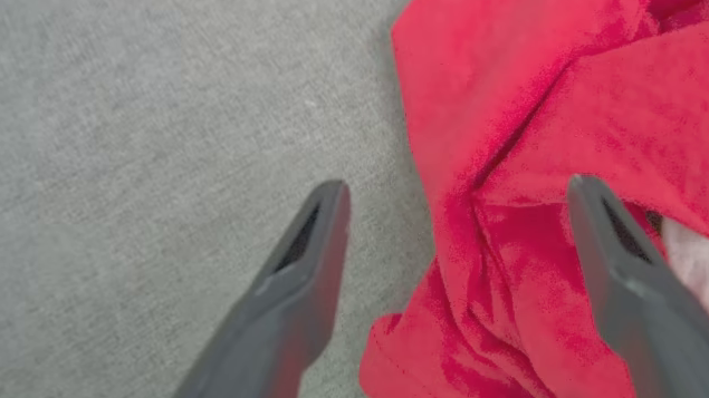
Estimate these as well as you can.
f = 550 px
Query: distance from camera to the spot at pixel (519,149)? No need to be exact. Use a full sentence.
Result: Looking through the camera, the spot at pixel (519,149) is about 15 centimetres away.
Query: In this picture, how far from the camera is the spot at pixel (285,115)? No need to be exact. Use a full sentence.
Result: The distance between the lens and the spot at pixel (285,115) is 21 centimetres.
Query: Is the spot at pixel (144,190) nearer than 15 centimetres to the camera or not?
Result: no
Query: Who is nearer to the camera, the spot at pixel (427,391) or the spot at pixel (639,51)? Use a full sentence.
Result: Of the two, the spot at pixel (427,391) and the spot at pixel (639,51), the one nearest the camera is the spot at pixel (639,51).
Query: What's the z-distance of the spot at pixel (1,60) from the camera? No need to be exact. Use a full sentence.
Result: The spot at pixel (1,60) appears at a camera distance of 23 centimetres.
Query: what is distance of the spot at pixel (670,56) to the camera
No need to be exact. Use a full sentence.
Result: The image puts the spot at pixel (670,56) at a depth of 13 centimetres.
